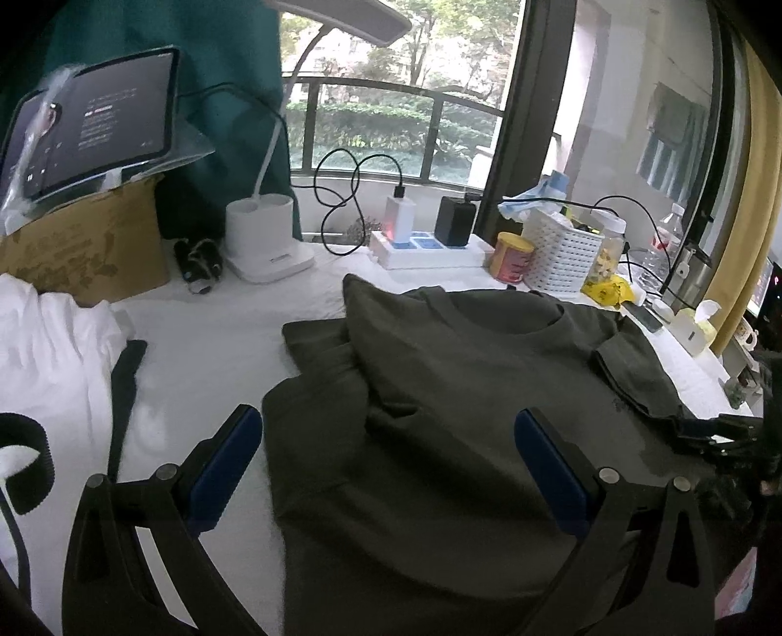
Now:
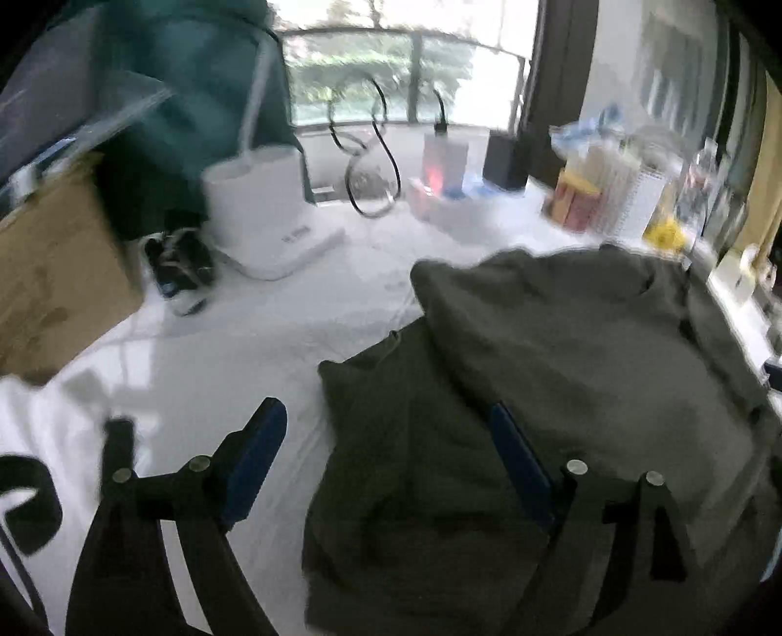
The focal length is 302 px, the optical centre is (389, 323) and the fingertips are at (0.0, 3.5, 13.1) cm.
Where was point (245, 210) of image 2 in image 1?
[249, 235]
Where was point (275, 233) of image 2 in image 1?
[267, 254]
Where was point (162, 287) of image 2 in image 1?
[184, 274]
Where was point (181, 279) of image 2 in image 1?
[198, 271]
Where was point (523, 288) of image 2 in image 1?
[430, 312]
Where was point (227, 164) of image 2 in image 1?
[242, 202]
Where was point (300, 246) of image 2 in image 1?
[281, 266]
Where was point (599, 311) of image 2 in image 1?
[495, 337]
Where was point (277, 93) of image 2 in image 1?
[282, 159]
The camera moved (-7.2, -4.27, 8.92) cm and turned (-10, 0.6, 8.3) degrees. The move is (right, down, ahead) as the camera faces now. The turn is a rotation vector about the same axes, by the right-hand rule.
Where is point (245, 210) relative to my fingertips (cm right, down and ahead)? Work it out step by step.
Match in image 1: (249, 235)
Lens distortion: too large to triangulate
Estimated depth ≈ 19.8 cm
Right of the camera ≈ -10.9 cm
Down from the camera ≈ -8.6 cm
Offset = (right, down, depth) - fingertips = (-10.9, -8.6, 19.8) - (0.0, 3.5, 13.1) = (-10.9, -12.1, 6.7) cm
Between the fingers? no
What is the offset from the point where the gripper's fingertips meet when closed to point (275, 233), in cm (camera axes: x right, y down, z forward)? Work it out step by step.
Match in image 1: (267, 254)
Lens distortion: too large to triangulate
Estimated depth ≈ 22.7 cm
Right of the camera ≈ -9.3 cm
Down from the camera ≈ -7.4 cm
Offset = (right, down, depth) - fingertips = (-9.3, -7.4, 22.7) - (0.0, 3.5, 13.1) = (-9.3, -10.9, 9.6) cm
Between the fingers? no
